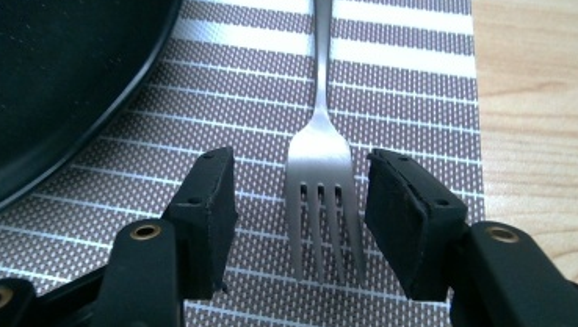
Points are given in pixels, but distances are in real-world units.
So how far is the point at [25, 113] from the point at [331, 114]?
11.1cm

10cm: is the striped placemat located at [412, 77] farther than that from the camera? (Y/N)
Y

Please report the distance between the lens and the silver fork located at [320, 147].
12.4cm

Judge whether the black plate located at [36, 71] lies more than 20cm away from the camera. (Y/N)
N

what depth is the point at [498, 94] at
13.9cm

What is the distance between the camera and the point at [259, 305]?
10.6cm

Is the point at [290, 89] more distant from the camera than 10cm? (Y/N)
Y

From where this photo was taken, how far away is the point at [447, 88]?
13.8cm

